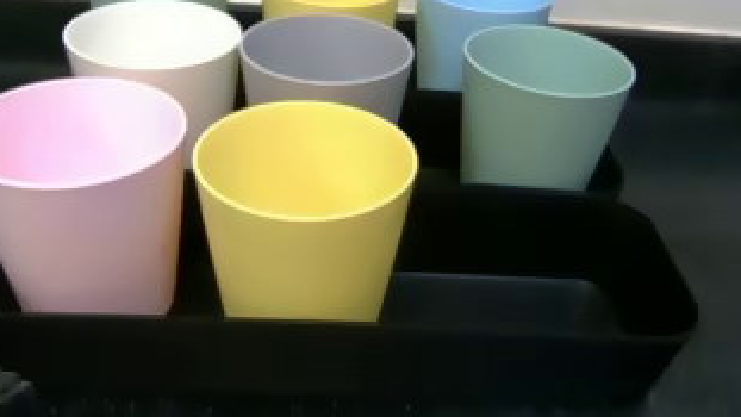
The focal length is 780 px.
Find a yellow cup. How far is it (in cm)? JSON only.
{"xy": [306, 163], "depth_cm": 31.0}
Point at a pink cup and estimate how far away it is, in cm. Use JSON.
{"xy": [67, 146], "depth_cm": 29.5}
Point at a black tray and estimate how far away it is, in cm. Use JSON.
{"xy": [539, 306], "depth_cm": 34.9}
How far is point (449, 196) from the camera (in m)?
0.338
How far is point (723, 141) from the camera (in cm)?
52.8
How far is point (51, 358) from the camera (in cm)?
27.5
